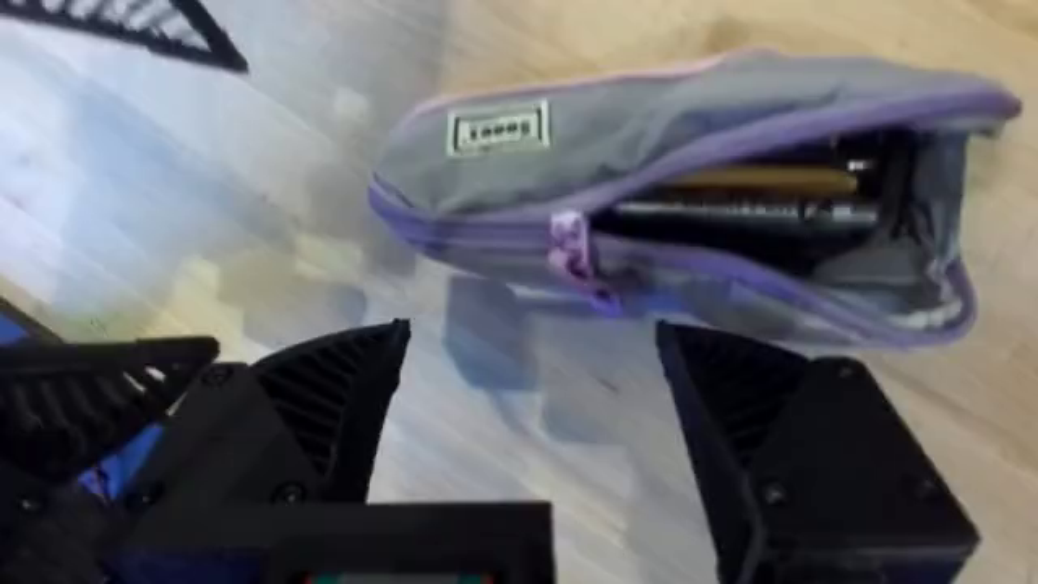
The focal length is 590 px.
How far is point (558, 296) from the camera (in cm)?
28.8
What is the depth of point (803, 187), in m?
0.209
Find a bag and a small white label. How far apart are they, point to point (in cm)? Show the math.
Bag: pixel (510, 171), depth ~ 20.8 cm
Small white label: pixel (503, 128), depth ~ 22.4 cm
Gap across the image ~ 1.9 cm
Depth gap = 22.4 - 20.8 = 1.6 cm
Total distance = sqrt(gap across the image**2 + depth gap**2) = sqrt(1.9**2 + 1.6**2) = 2.5 cm
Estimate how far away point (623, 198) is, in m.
0.182
